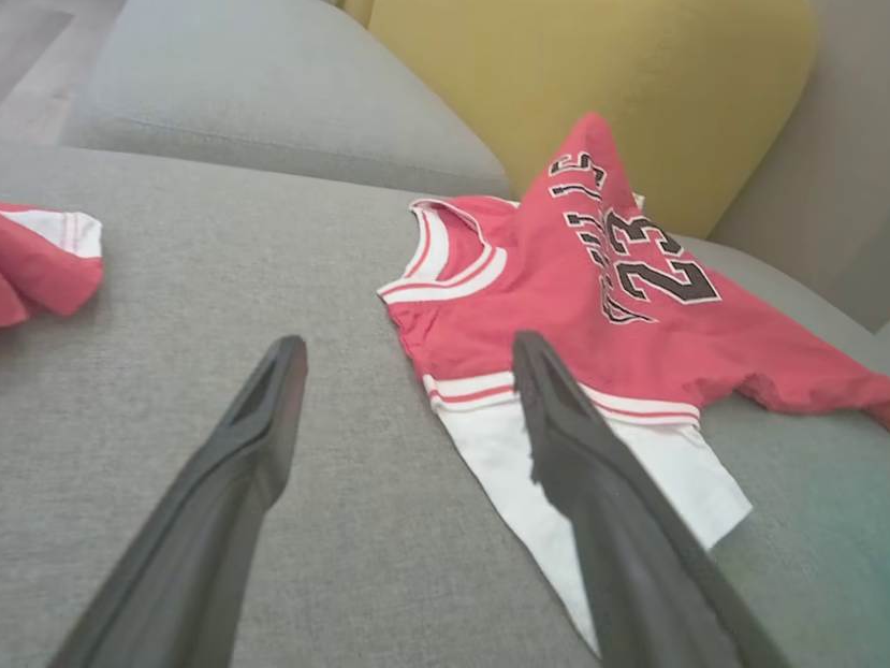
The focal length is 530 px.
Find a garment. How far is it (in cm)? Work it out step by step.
Location: (556, 263)
Edge pixels: (525, 196), (746, 513)
Size in pixels = sqrt((746 - 525)^2 + (513 - 196)^2) = 386 px
Actual size: about 23.6 cm
Depth = focal length * actual size / size in pixels = 530 * 23.6 / 386 = 32.4 cm
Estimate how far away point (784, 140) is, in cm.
75.4
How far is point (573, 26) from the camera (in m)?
0.710
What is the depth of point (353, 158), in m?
0.623
